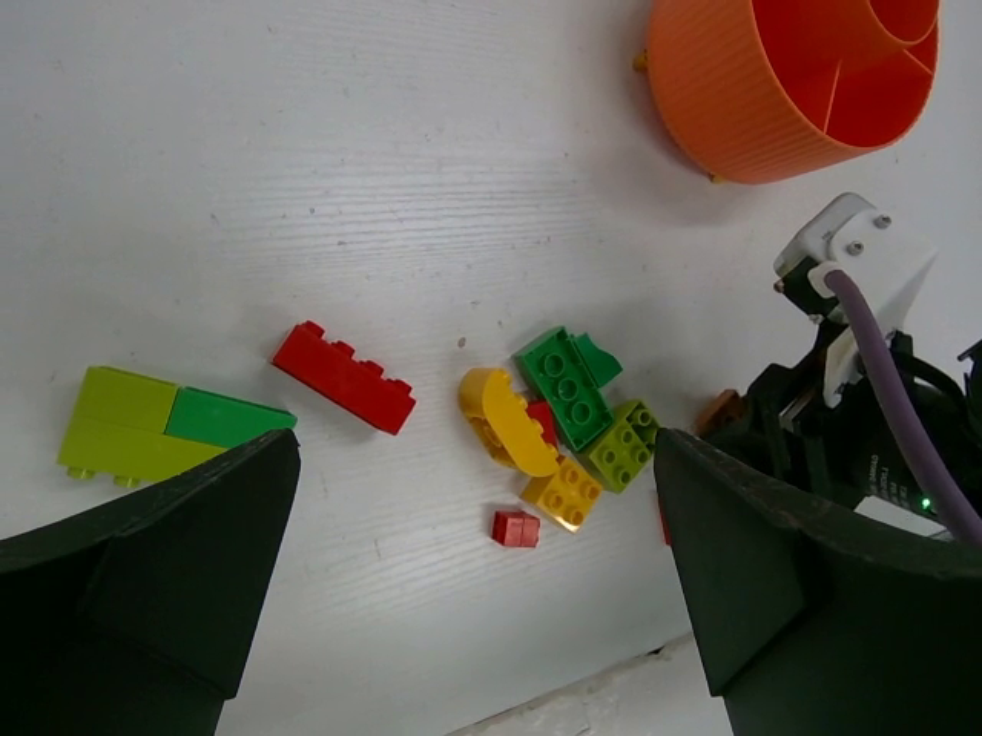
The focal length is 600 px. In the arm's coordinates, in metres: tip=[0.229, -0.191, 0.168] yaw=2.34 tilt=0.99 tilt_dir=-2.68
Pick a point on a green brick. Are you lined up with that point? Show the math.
Green brick: pixel (554, 368)
Spot straight below the gripper: (357, 422)
Gap right in the picture ≈ 0.111 m
Gap up in the picture ≈ 0.026 m
Picture right, in the arm's axes = (cos(yaw), sin(yaw)) = (cos(2.34), sin(2.34)) = (-0.696, 0.718)
Picture up, in the arm's axes = (-sin(yaw), cos(yaw)) = (-0.718, -0.696)
Move = gap right * picture right + gap up * picture up = 0.111 * (-0.696, 0.718) + 0.026 * (-0.718, -0.696) = (-0.096, 0.062) m
Goal = tip + move = (0.229, -0.191) + (-0.096, 0.062) = (0.133, -0.129) m
Distance to move = sqrt((-0.096)^2 + 0.062^2) = 0.114 m
Lined up (within 0.02 m)? 0.114 >= 0.02, so no
